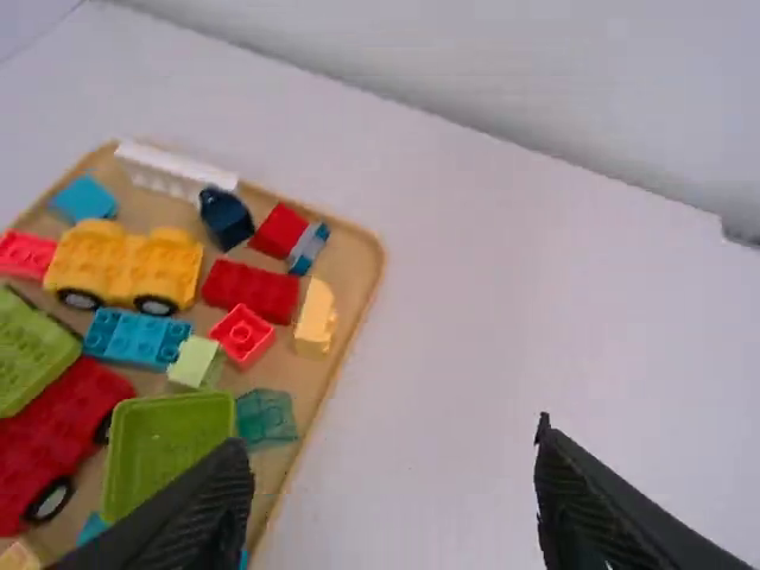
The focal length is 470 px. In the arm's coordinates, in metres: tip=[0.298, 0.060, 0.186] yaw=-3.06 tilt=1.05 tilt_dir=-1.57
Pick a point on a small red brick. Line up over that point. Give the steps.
Small red brick: pixel (244, 336)
Where the gripper would land: (337, 547)
Error right in the picture: about -0.074 m
Error up in the picture: about 0.125 m
Picture right, in the arm's axes = (cos(yaw), sin(yaw)) = (cos(-3.06), sin(-3.06)) = (-0.997, -0.082)
Picture up, in the arm's axes = (-sin(yaw), cos(yaw)) = (0.082, -0.997)
Move = error right * picture right + error up * picture up = -0.074 * (-0.997, -0.082) + 0.125 * (0.082, -0.997) = (0.084, -0.119) m
Target = tip + move = (0.298, 0.060) + (0.084, -0.119) = (0.382, -0.059) m
Length of the move = sqrt(0.084^2 + (-0.119)^2) = 0.146 m
Lined up already (within 0.02 m)? 0.146 >= 0.02, so no
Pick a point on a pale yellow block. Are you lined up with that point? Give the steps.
Pale yellow block: pixel (315, 318)
Where the gripper would land: (337, 547)
Error right in the picture: about -0.026 m
Error up in the picture: about 0.134 m
Picture right, in the arm's axes = (cos(yaw), sin(yaw)) = (cos(-3.06), sin(-3.06)) = (-0.997, -0.082)
Picture up, in the arm's axes = (-sin(yaw), cos(yaw)) = (0.082, -0.997)
Move = error right * picture right + error up * picture up = -0.026 * (-0.997, -0.082) + 0.134 * (0.082, -0.997) = (0.037, -0.131) m
Target = tip + move = (0.298, 0.060) + (0.037, -0.131) = (0.335, -0.071) m
Length of the move = sqrt(0.037^2 + (-0.131)^2) = 0.136 m
Lined up (within 0.02 m)? 0.136 >= 0.02, so no
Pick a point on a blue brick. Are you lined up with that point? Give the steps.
Blue brick: pixel (138, 339)
Where the gripper would land: (337, 547)
Error right in the picture: about -0.139 m
Error up in the picture: about 0.115 m
Picture right, in the arm's axes = (cos(yaw), sin(yaw)) = (cos(-3.06), sin(-3.06)) = (-0.997, -0.082)
Picture up, in the arm's axes = (-sin(yaw), cos(yaw)) = (0.082, -0.997)
Move = error right * picture right + error up * picture up = -0.139 * (-0.997, -0.082) + 0.115 * (0.082, -0.997) = (0.148, -0.103) m
Target = tip + move = (0.298, 0.060) + (0.148, -0.103) = (0.446, -0.043) m
Length of the move = sqrt(0.148^2 + (-0.103)^2) = 0.180 m
Lined up (within 0.02 m)? 0.180 >= 0.02, so no
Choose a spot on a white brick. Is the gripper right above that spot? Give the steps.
White brick: pixel (176, 172)
Where the gripper would land: (337, 547)
Error right in the picture: about -0.142 m
Error up in the picture: about 0.246 m
Picture right, in the arm's axes = (cos(yaw), sin(yaw)) = (cos(-3.06), sin(-3.06)) = (-0.997, -0.082)
Picture up, in the arm's axes = (-sin(yaw), cos(yaw)) = (0.082, -0.997)
Move = error right * picture right + error up * picture up = -0.142 * (-0.997, -0.082) + 0.246 * (0.082, -0.997) = (0.162, -0.234) m
Target = tip + move = (0.298, 0.060) + (0.162, -0.234) = (0.460, -0.174) m
Length of the move = sqrt(0.162^2 + (-0.234)^2) = 0.285 m
Lined up (within 0.02 m)? 0.285 >= 0.02, so no
